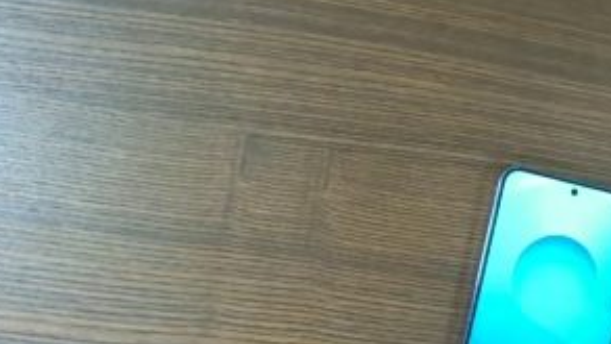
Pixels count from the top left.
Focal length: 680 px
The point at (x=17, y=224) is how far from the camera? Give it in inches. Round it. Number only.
12
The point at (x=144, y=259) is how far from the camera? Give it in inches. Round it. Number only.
12
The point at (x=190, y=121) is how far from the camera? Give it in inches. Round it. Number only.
12
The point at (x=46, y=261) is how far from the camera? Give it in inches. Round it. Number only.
12
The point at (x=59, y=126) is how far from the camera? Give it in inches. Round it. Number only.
12
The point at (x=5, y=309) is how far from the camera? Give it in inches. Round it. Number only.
12
